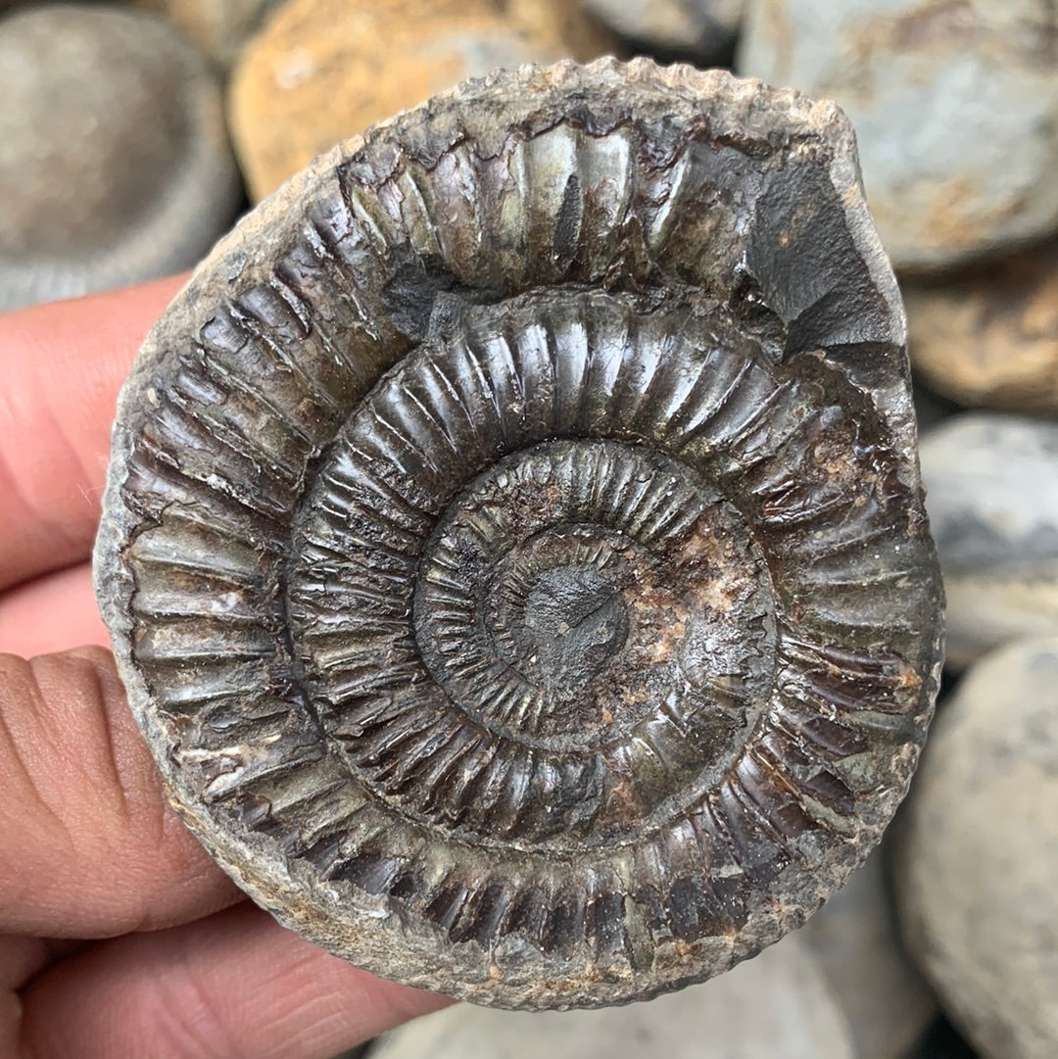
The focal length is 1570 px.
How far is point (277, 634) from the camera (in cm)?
11.6
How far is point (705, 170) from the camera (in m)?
0.114
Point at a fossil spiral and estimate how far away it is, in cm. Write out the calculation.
Position in the image: (535, 536)
Opposite edges: (458, 993), (611, 60)
Size in the image = √((611 − 458)² + (993 − 60)²) = 945 px
Real size ≈ 7.0 cm
Distance from the camera = focal length × real size ÷ size in the image = 1570 × 7.0 ÷ 945 = 11.6 cm
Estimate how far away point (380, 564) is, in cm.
11.5
